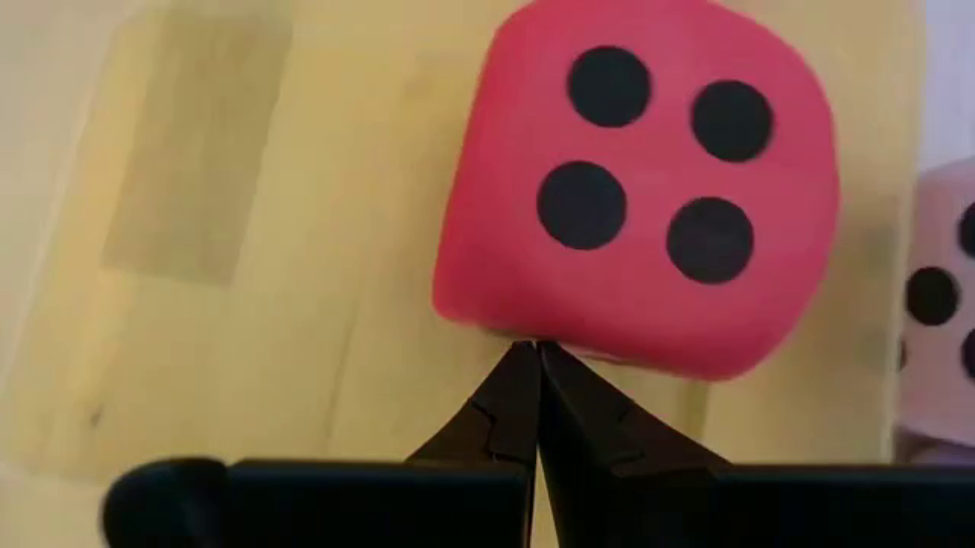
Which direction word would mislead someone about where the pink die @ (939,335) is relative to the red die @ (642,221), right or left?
Left.
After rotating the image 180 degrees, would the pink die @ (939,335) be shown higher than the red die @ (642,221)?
Yes.
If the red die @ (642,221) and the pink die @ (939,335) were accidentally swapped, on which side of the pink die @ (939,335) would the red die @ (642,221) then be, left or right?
Right.
